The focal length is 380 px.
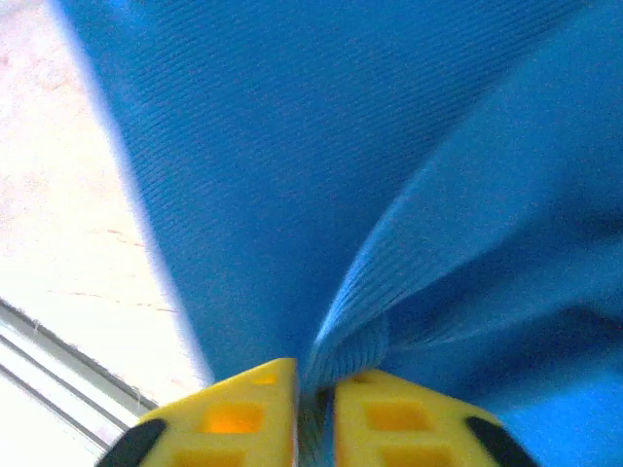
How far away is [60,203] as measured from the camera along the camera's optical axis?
0.659 ft

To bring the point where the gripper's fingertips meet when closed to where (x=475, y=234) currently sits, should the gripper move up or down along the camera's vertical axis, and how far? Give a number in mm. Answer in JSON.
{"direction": "up", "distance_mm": 35}

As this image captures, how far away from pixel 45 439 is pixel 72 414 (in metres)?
0.051

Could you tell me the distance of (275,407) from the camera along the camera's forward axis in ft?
0.220

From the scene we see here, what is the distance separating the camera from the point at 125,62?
0.152 m

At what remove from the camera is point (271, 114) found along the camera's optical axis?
136mm

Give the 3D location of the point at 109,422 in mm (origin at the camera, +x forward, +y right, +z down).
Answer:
(243, -127, 121)

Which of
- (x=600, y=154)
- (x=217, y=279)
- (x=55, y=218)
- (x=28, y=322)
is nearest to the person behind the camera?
(x=600, y=154)

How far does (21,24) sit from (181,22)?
96mm

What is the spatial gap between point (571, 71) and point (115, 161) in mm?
178

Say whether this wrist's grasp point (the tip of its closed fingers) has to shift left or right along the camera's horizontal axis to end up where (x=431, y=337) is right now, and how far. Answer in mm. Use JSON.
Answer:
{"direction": "right", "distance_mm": 37}

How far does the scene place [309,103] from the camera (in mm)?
131

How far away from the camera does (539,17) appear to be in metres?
0.106

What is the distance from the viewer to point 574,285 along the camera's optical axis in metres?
0.112

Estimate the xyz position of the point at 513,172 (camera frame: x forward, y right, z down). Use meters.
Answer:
(0.111, 0.060, -0.018)

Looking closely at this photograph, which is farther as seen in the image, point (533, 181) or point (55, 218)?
point (55, 218)

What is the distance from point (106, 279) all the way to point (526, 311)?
195 millimetres

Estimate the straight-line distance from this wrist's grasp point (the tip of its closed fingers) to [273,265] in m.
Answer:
0.063

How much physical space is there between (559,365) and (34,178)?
9.90 inches

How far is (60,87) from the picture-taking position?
0.178 metres

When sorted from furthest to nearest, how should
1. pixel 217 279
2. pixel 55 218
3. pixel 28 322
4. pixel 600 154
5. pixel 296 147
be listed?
1. pixel 28 322
2. pixel 55 218
3. pixel 217 279
4. pixel 296 147
5. pixel 600 154

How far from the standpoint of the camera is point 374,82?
4.79 inches

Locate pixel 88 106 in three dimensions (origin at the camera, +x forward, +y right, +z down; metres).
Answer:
(0.175, -0.101, -0.059)

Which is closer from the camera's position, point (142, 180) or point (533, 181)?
point (533, 181)

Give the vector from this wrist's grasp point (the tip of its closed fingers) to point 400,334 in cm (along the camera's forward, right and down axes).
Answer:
(2.4, 2.7, -0.5)

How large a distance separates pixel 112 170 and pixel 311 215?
104mm
